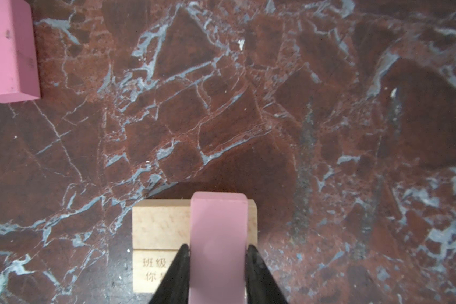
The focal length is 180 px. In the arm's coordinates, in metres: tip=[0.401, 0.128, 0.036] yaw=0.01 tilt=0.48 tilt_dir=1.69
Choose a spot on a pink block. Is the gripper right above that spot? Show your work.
Pink block: at (217, 209)
Going straight down, the gripper lands at: (213, 252)
Offset right in the image ≈ 0.002 m
Offset up in the image ≈ 0.023 m
Image right, in the arm's axes = (cos(yaw), sin(yaw)) = (cos(0.01), sin(0.01)) = (1.000, 0.010)
Image up, in the arm's axes = (-sin(yaw), cos(yaw)) = (-0.010, 1.000)
Move = offset right × image right + offset up × image up = 0.002 × (1.000, 0.010) + 0.023 × (-0.010, 1.000) = (0.002, 0.023) m
Target = tip + move = (0.401, 0.128) + (0.002, 0.023) = (0.403, 0.151) m
Length of the move = √(0.002² + 0.023²) = 0.023 m
Lined up (within 0.02 m)? 0.023 ≥ 0.02, so no
